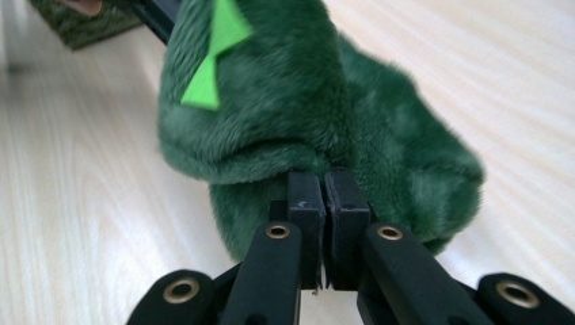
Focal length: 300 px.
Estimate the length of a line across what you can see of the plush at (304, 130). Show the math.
Physical size ≈ 11.1 cm
Edges: (159, 130), (448, 130)
Size in the image = 448 − 159 = 289 px
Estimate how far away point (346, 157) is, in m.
0.098
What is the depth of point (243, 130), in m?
0.089
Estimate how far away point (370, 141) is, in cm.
11.2
